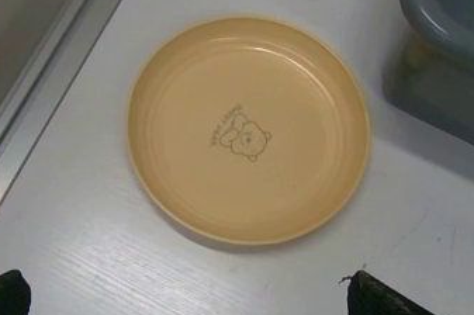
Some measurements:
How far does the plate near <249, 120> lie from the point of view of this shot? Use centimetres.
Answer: I'd say 46.4 centimetres.
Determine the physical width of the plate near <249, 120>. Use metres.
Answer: 0.197 metres, roughly.
